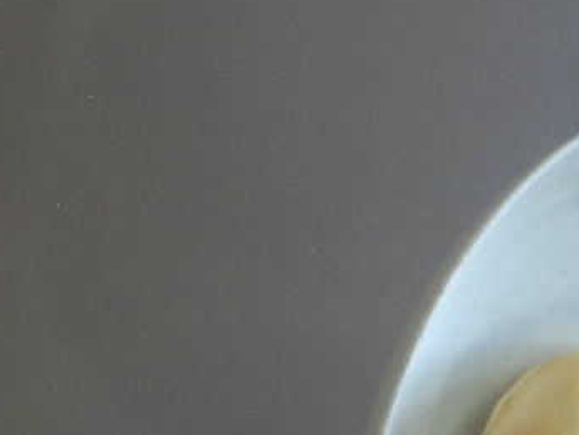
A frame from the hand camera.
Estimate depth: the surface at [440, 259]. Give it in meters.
0.355 m

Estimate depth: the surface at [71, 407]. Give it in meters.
0.306 m

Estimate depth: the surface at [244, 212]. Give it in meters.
0.327 m

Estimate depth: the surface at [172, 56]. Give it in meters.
0.317 m

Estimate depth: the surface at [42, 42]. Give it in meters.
0.301 m

